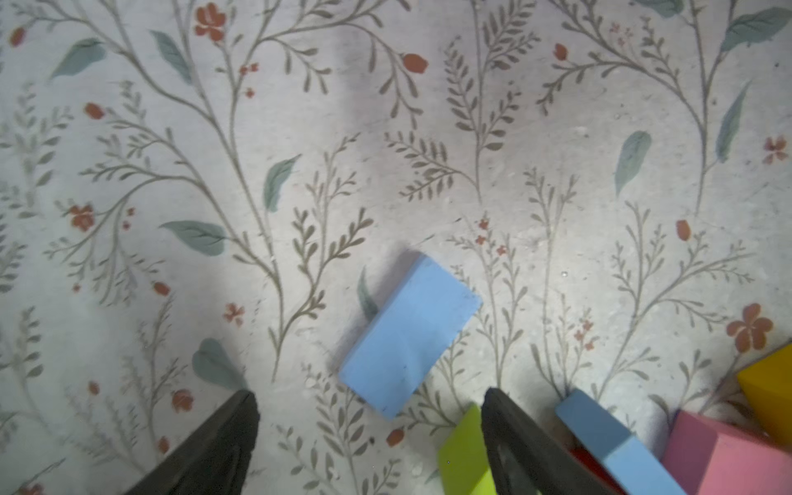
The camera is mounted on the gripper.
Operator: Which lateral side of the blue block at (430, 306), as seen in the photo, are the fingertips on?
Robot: left
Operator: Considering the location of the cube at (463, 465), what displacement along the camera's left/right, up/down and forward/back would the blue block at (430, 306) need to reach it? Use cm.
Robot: right: 1.3 / down: 5.6 / back: 0.1
